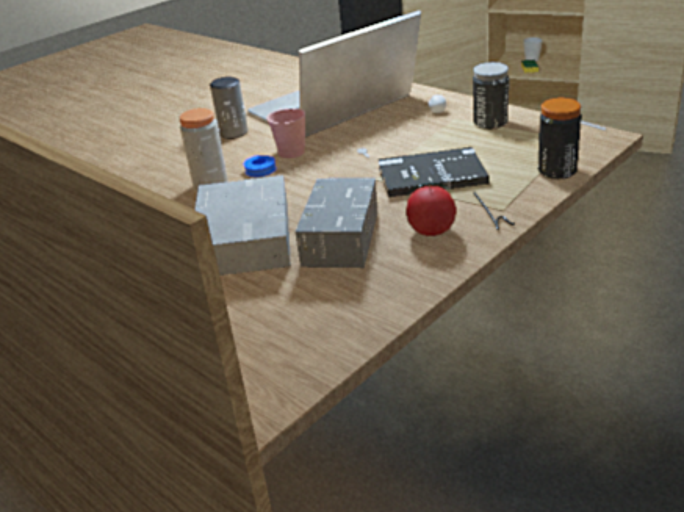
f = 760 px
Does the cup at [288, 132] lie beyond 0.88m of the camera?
Yes
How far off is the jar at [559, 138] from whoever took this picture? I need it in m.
The camera is 1.32m from the jar at [559, 138].
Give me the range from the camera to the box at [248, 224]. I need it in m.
The depth is 1.22m.
